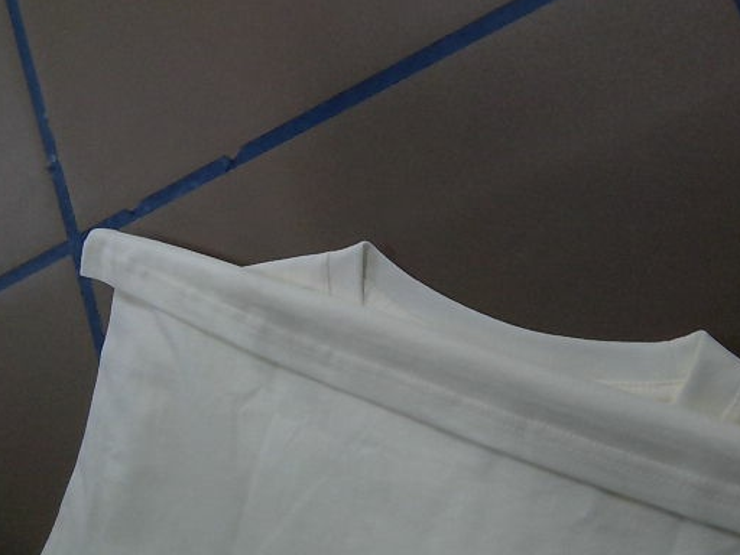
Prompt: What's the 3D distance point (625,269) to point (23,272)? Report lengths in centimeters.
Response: Around 37.1 cm.

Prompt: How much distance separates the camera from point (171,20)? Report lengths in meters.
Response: I'd say 0.406 m.

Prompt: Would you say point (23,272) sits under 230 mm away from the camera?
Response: no

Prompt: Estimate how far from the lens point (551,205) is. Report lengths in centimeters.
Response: About 31.2 cm.

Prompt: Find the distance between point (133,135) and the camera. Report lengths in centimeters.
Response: It's roughly 41.1 cm from the lens.

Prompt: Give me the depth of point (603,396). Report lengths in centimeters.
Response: About 29.4 cm from the camera.

